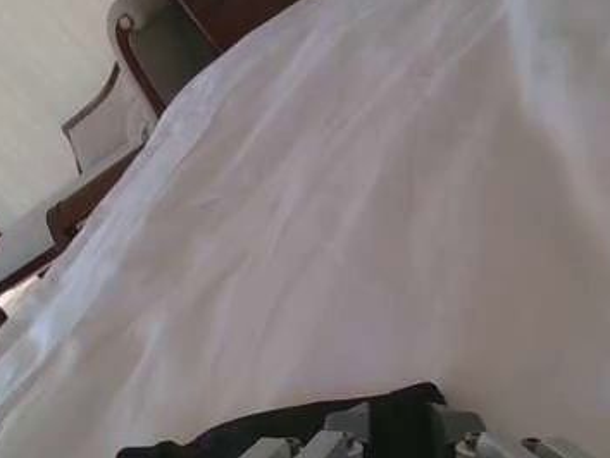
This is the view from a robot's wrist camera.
Next: the point at 569,138 or the point at 447,340, which is closer to the camera?
The point at 447,340
What's the distance from my viewpoint to the point at 62,136?
~150.9 inches
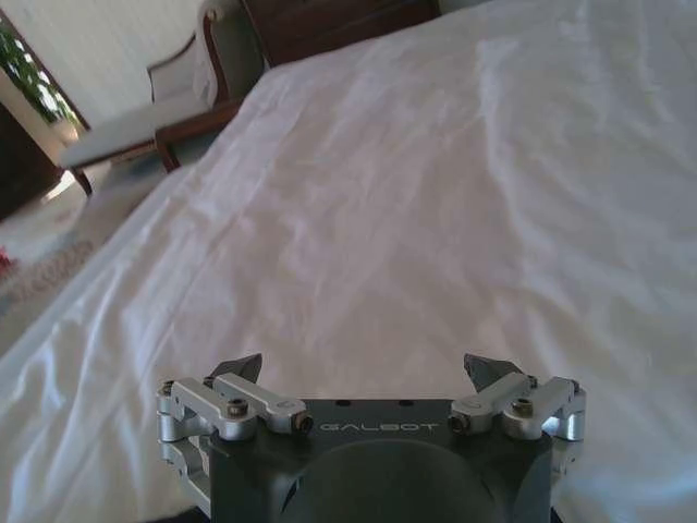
Next: the point at 137,165 or the point at 527,226, which is closer to the camera?
The point at 527,226
What's the distance from my viewpoint to the point at 133,499?
~13.4 inches
